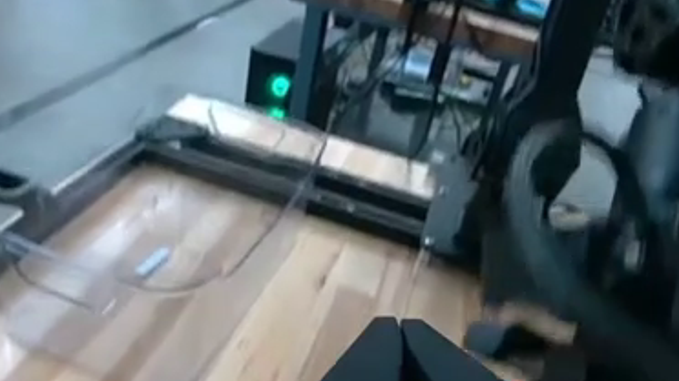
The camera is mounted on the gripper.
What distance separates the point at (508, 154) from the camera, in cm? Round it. The camera is 52 centimetres from the point at (508, 154).
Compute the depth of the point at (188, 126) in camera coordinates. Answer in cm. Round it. Roughly 67 centimetres.
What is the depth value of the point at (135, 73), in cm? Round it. It's 289 centimetres away.
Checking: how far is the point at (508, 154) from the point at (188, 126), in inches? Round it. Approximately 14 inches.
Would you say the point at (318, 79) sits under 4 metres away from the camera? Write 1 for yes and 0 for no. 1
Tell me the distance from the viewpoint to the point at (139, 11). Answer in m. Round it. Its depth is about 3.60 metres.
